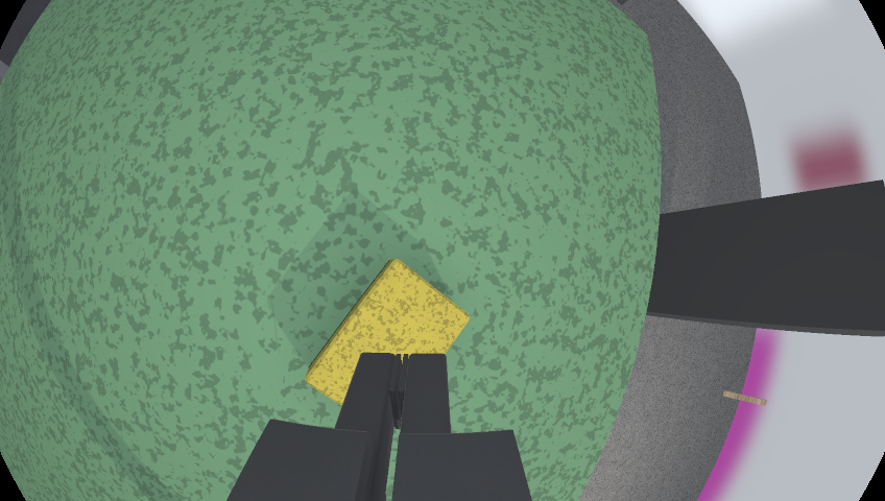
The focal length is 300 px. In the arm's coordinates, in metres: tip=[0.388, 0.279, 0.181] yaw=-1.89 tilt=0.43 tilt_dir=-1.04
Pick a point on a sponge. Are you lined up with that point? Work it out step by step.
Sponge: at (387, 327)
Spot straight below the gripper: (372, 315)
Offset right in the picture: about 0.009 m
Offset up in the picture: about -0.009 m
Picture right, in the arm's axes = (cos(yaw), sin(yaw)) = (cos(-1.89), sin(-1.89)) = (-0.314, -0.949)
Picture up, in the arm's axes = (-sin(yaw), cos(yaw)) = (0.949, -0.314)
Move = offset right * picture right + offset up * picture up = 0.009 * (-0.314, -0.949) + (-0.009) * (0.949, -0.314) = (-0.011, -0.006) m
Target = tip + move = (0.388, 0.279) + (-0.011, -0.006) = (0.377, 0.273) m
Length of the move = sqrt((-0.011)^2 + (-0.006)^2) = 0.013 m
Lined up (within 0.02 m)? 0.013 < 0.02, so yes
